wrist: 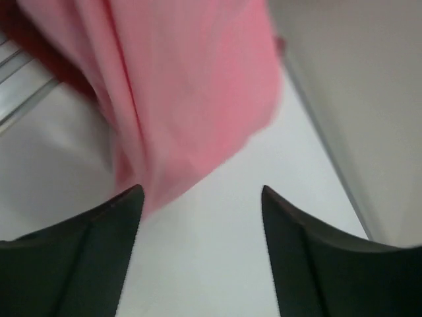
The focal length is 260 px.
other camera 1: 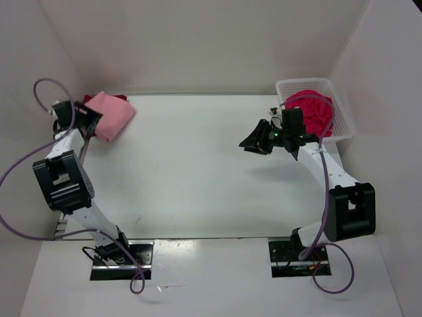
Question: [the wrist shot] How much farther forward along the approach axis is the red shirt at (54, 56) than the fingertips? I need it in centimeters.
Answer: 11.4 cm.

